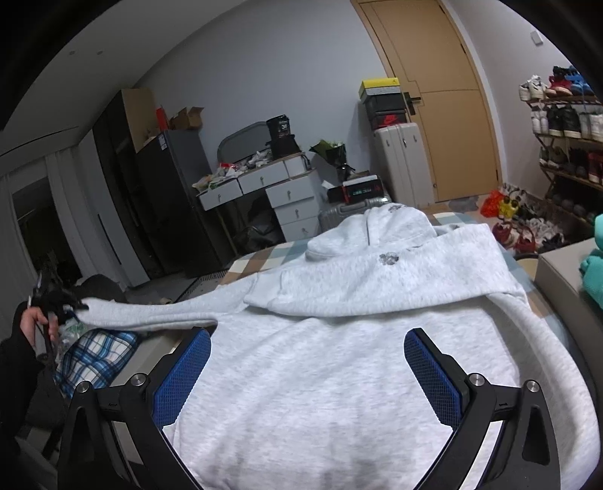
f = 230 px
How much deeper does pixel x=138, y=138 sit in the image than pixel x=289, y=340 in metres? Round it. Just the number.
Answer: 1.2
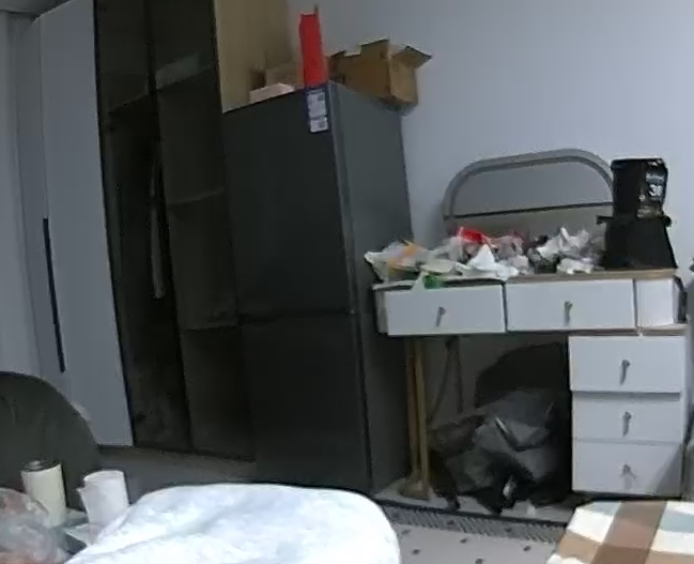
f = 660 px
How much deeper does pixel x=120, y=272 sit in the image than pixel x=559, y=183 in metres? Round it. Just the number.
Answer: 0.6
